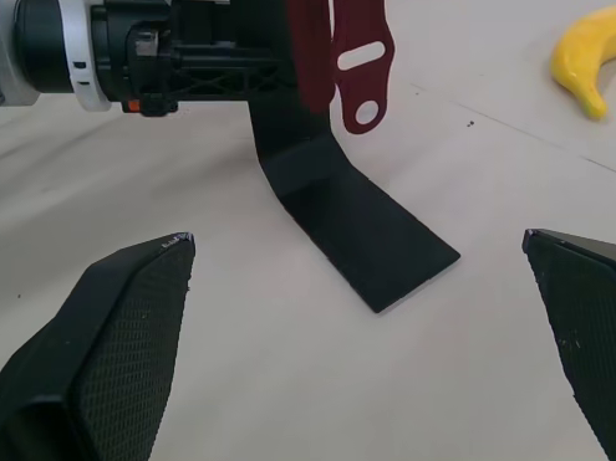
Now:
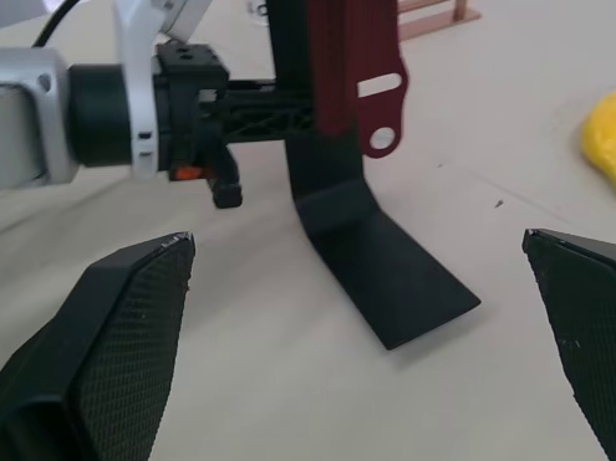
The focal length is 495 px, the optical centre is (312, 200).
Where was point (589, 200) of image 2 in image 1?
[556, 117]
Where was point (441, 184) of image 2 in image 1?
[413, 109]
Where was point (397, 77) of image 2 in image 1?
moved
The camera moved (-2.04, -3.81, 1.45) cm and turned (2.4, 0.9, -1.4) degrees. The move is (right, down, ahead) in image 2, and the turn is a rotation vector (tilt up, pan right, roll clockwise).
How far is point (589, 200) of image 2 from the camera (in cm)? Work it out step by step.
Match in image 1: (556, 117)
Lens distortion: small
Without the rotation = (556, 117) rotated by (-2.4, -0.9, 1.4) degrees = (547, 145)
Disparity in y = 145 - 200 = -55 px
Pixels from centre = 145 - 200 = -55 px
Depth = (focal length * move down - pixels from centre * move ahead) / disparity = (495 * (-3.81) - (-55) * 1.45) / (-55) = (-1885.95 - (-79.75)) / (-55) = -1806.2 / (-55) = 32.8 cm
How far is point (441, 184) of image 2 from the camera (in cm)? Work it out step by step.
Match in image 1: (413, 109)
Lens distortion: small
Without the rotation = (413, 109) rotated by (-2.4, -0.9, 1.4) degrees = (406, 133)
Disparity in y = 133 - 184 = -51 px
Pixels from centre = 133 - 200 = -67 px
Depth = (focal length * move down - pixels from centre * move ahead) / disparity = (495 * (-3.81) - (-67) * 1.45) / (-51) = (-1885.95 - (-97.15)) / (-51) = -1788.8 / (-51) = 35.1 cm
